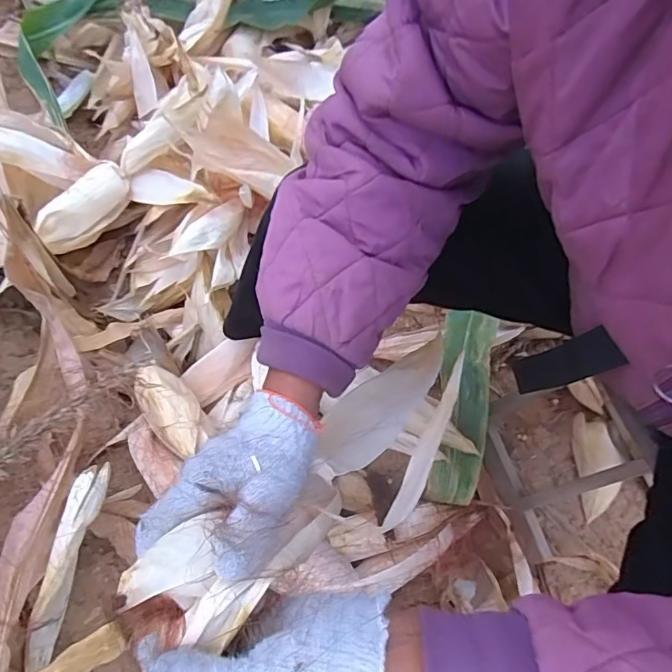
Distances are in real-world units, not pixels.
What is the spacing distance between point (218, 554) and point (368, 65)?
289 millimetres

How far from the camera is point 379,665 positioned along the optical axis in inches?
8.01

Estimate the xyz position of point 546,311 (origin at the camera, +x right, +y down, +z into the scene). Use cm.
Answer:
(18.4, -1.6, 47.2)

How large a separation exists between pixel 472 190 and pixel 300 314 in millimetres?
153

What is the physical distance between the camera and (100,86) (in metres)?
0.98

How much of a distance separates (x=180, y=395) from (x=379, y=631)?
50.0 centimetres

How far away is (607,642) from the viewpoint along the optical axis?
0.21m

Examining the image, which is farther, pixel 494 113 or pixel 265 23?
pixel 265 23

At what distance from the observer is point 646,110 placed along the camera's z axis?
20.9 cm

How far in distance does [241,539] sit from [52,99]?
3.220 ft

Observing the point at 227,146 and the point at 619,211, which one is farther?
the point at 227,146

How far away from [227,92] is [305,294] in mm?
517

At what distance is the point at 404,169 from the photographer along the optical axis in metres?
0.33

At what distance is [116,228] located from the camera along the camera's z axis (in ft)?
2.99

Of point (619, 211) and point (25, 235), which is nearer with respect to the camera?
point (619, 211)

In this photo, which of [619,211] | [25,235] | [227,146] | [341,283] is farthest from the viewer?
[227,146]

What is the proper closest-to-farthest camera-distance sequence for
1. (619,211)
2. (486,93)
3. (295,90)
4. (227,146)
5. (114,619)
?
1. (114,619)
2. (619,211)
3. (486,93)
4. (227,146)
5. (295,90)

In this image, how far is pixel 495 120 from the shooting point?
299 millimetres

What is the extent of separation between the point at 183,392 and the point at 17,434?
0.42 meters

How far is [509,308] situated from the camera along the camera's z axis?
1.565 ft

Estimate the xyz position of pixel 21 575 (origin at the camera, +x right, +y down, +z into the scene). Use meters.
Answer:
(-0.346, 0.262, 0.464)

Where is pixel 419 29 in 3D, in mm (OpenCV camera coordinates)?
(39, -153, 288)

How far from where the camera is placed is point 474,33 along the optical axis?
26.1 cm
